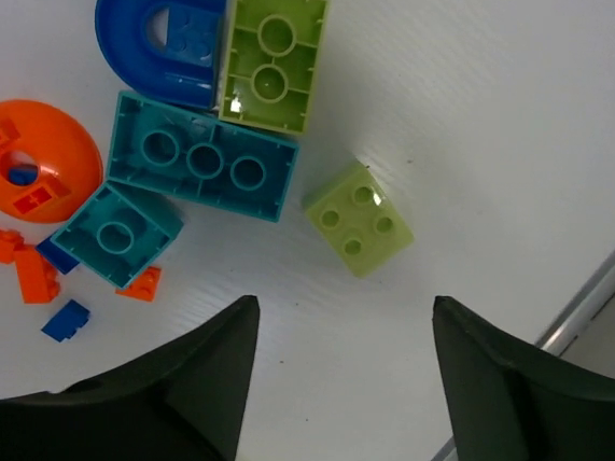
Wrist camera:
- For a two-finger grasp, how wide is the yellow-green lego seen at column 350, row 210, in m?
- Looks like 0.03 m.
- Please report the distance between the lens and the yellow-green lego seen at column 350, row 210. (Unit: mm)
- The depth is 174 mm.
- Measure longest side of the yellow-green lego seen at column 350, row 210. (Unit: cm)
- Best guess, 4 cm.
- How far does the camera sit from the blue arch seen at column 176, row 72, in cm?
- Roughly 15 cm.
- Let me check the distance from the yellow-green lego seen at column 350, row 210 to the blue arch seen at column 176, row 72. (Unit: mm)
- roughly 81 mm
